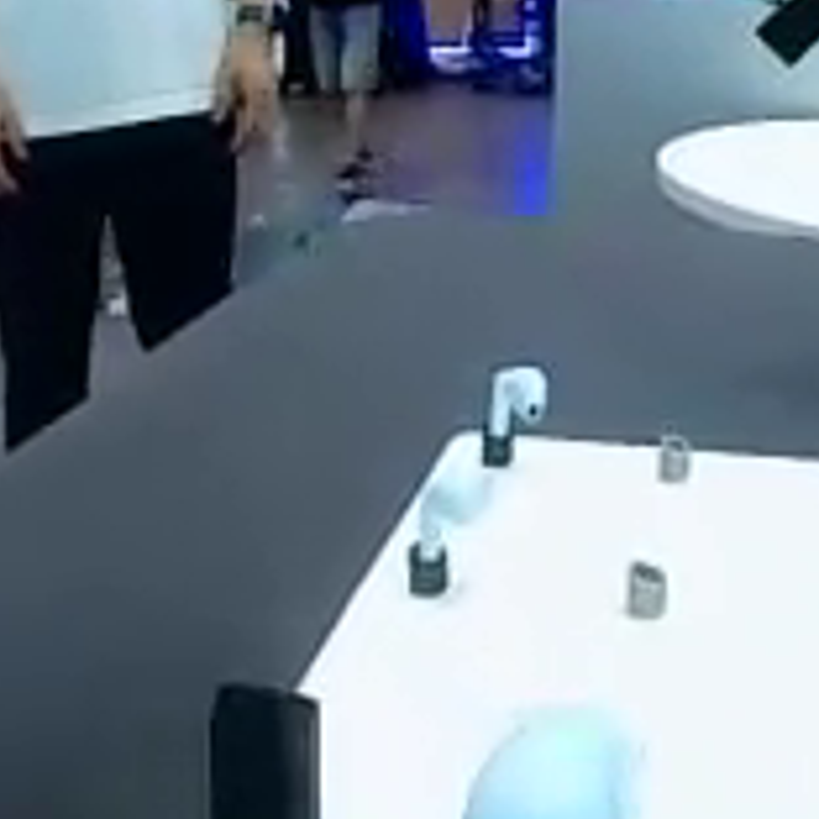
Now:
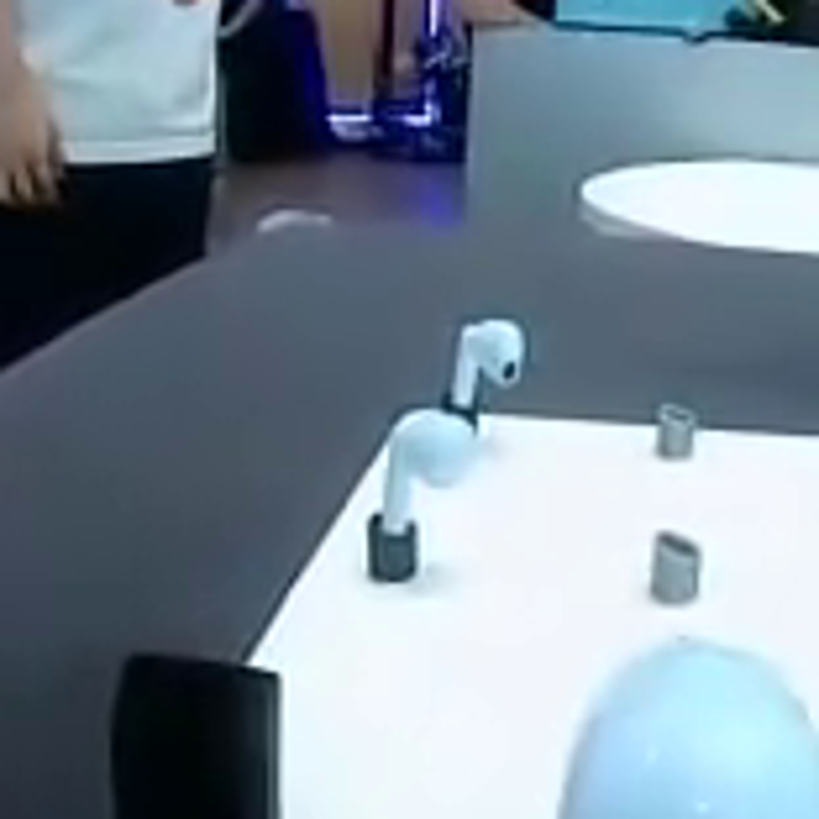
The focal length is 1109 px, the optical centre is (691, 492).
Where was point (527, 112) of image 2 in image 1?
[610, 74]
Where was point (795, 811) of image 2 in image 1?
out of view
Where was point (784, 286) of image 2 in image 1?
out of view
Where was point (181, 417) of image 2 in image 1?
[269, 431]
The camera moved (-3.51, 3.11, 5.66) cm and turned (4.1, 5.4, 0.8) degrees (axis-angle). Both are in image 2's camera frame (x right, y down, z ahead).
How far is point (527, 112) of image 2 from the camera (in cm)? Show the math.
Match in image 1: (610, 74)
Lens distortion: too large to triangulate
Estimated depth ≈ 137.0 cm
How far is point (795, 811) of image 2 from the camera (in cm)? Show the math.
Match in image 1: out of view, so can't triangulate
Estimated depth ≈ 8.0 cm
